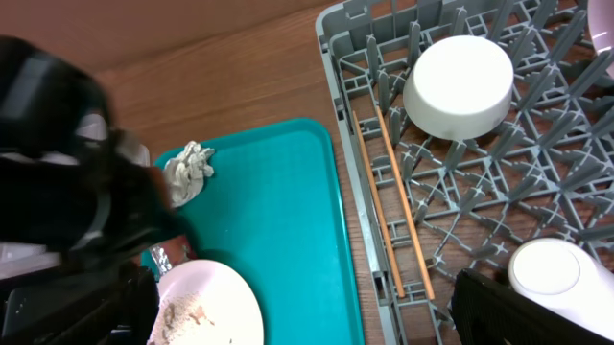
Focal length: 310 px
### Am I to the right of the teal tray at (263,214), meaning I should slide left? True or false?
true

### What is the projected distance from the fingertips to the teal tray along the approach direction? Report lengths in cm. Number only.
29.9

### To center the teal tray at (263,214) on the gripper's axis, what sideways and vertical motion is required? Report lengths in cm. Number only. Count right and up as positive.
-5.9, -16.4

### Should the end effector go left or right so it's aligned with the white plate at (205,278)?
left

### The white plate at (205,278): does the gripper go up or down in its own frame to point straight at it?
down

